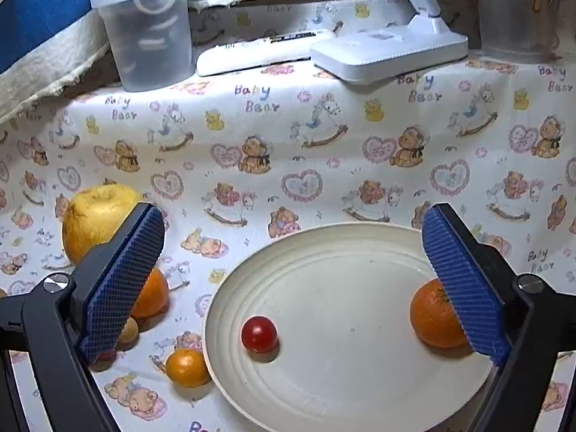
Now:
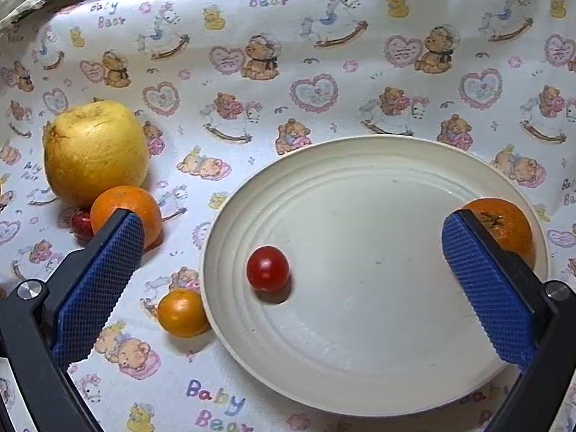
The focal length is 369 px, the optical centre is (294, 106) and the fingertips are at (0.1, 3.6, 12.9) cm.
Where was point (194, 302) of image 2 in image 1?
[197, 359]
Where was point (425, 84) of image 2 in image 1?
[400, 177]
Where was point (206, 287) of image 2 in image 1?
[207, 346]
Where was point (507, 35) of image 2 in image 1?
[474, 129]
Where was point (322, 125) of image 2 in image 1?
[309, 212]
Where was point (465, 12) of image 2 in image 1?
[434, 113]
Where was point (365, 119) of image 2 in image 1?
[347, 207]
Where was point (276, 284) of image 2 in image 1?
[266, 346]
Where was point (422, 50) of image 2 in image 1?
[396, 148]
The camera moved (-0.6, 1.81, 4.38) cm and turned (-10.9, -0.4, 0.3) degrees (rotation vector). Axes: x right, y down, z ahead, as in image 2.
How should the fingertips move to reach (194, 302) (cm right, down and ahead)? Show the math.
In image 1: (197, 359)
Lens distortion: too large to triangulate
Depth by eye ≈ 16.6 cm
Right of the camera ≈ -5.2 cm
Down from the camera ≈ 10.2 cm
From the fingertips = (right, down, depth) − fingertips = (-5.2, 10.2, 16.6) − (0.1, 3.6, 12.9) = (-5.3, 6.6, 3.7) cm
Is that point where the fingertips would close? no
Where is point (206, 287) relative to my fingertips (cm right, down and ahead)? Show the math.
In image 1: (207, 346)
Lens distortion: too large to triangulate
Depth by eye ≈ 17.0 cm
Right of the camera ≈ -4.5 cm
Down from the camera ≈ 9.3 cm
From the fingertips = (right, down, depth) − fingertips = (-4.5, 9.3, 17.0) − (0.1, 3.6, 12.9) = (-4.6, 5.7, 4.1) cm
Is that point where the fingertips would close? no
